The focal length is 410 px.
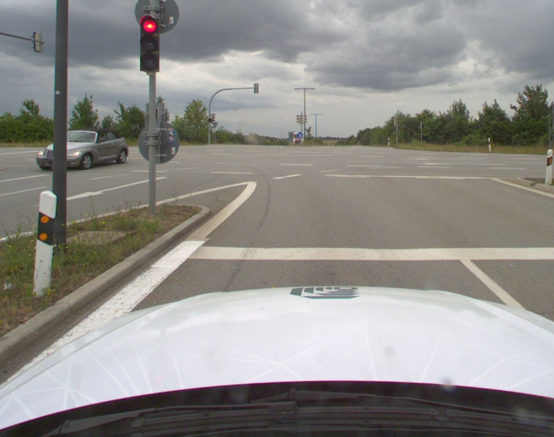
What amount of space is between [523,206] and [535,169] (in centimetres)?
977

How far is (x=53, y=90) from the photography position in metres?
4.87

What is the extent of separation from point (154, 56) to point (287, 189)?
5033 millimetres

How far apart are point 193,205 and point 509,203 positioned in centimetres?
646

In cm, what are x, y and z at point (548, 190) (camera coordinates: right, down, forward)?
(697, -65, 1004)

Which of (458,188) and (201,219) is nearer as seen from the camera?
(201,219)

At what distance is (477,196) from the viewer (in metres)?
9.35

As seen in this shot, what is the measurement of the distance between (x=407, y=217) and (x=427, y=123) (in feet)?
137

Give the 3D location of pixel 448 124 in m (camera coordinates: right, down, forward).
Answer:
(19.12, -10.07, 43.14)

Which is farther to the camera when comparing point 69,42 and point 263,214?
point 263,214

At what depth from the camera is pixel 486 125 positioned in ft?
133

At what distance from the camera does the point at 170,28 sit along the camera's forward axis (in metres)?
7.13

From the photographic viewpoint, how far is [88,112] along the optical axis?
146ft

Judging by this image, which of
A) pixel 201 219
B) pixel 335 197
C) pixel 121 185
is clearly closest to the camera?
pixel 201 219

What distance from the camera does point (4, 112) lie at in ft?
138

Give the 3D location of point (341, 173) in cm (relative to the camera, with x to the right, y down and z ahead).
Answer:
(229, -152, 1424)

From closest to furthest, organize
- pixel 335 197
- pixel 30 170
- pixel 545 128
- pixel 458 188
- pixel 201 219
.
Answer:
1. pixel 201 219
2. pixel 335 197
3. pixel 458 188
4. pixel 30 170
5. pixel 545 128

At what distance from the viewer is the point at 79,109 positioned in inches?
1730

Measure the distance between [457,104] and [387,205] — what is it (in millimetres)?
41459

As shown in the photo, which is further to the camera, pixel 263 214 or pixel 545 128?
pixel 545 128

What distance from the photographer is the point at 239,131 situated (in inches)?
2613

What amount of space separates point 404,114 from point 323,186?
165 ft

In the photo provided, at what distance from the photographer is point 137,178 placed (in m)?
13.4
